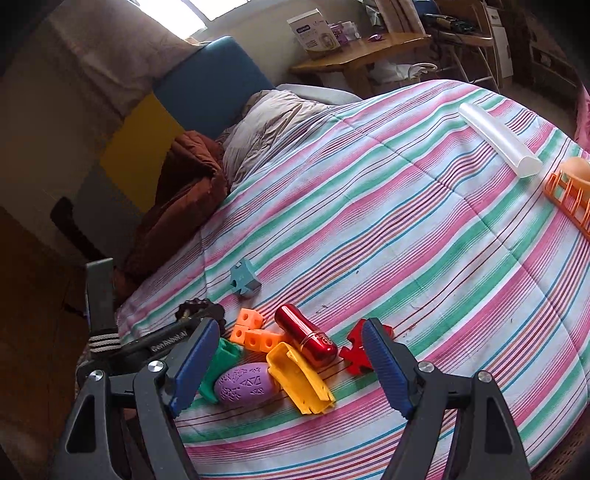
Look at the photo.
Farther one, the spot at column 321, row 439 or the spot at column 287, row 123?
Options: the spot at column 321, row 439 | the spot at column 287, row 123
the spot at column 287, row 123
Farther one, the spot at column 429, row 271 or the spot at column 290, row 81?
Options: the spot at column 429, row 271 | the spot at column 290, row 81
the spot at column 290, row 81
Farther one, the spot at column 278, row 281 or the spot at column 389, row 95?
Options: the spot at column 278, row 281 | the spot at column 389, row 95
the spot at column 389, row 95
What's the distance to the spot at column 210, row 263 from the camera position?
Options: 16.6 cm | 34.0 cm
34.0 cm
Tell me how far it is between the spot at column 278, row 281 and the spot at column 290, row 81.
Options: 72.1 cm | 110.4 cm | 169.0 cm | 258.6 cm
110.4 cm
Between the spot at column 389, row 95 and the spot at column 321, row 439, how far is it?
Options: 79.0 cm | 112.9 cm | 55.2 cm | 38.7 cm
55.2 cm
